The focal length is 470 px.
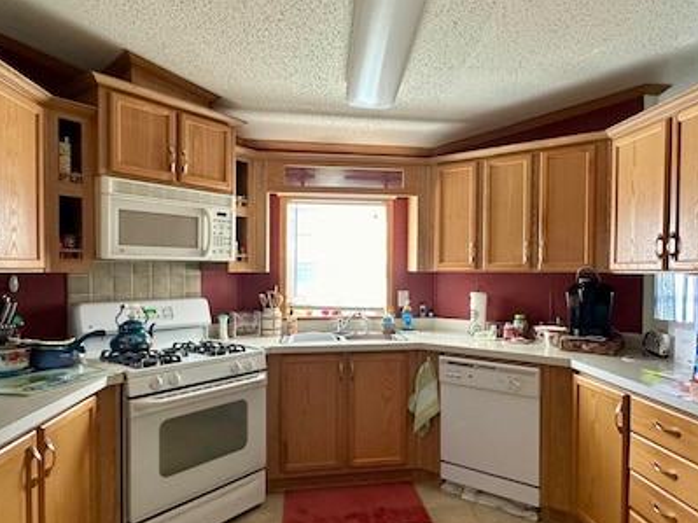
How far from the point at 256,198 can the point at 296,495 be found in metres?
1.98

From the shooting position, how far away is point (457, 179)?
3354mm

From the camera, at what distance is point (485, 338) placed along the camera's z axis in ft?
10.3

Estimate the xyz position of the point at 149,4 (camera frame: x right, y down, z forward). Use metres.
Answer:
(-0.78, -1.02, 1.99)

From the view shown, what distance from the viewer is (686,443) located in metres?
1.64

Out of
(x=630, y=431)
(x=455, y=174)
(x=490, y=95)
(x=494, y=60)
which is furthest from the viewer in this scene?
(x=455, y=174)

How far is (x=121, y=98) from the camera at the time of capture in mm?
2485

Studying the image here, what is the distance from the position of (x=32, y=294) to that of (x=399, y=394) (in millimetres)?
2095

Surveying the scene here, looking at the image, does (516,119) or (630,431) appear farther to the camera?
(516,119)

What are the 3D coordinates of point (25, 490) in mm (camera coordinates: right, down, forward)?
(-1051, 754, 1607)

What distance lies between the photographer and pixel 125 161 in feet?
8.20

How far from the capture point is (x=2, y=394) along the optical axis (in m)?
1.80

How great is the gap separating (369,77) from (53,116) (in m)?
1.49

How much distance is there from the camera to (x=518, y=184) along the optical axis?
9.94 ft

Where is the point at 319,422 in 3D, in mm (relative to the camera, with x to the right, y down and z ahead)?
(-173, 1014, 2958)

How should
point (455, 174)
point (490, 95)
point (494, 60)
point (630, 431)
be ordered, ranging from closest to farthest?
1. point (630, 431)
2. point (494, 60)
3. point (490, 95)
4. point (455, 174)

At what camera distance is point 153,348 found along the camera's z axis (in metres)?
2.64

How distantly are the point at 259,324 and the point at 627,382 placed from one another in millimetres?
2371

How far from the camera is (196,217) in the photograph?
9.23 feet

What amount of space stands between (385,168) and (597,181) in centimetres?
145

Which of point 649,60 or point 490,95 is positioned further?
point 490,95

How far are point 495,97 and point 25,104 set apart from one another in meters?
2.41

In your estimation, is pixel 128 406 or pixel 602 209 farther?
pixel 602 209
